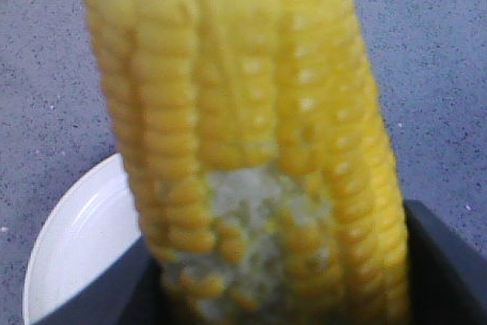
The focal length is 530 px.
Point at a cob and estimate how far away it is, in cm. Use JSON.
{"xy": [240, 89], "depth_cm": 8.0}
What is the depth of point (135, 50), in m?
0.078
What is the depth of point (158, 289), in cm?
9.3
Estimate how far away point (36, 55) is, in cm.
47.2
